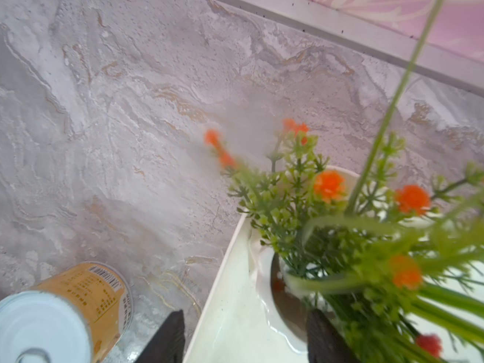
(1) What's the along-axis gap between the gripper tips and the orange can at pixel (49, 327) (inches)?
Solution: Close to 1.6 in.
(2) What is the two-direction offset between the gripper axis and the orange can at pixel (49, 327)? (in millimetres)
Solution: Move the gripper 127 mm left and 63 mm down.
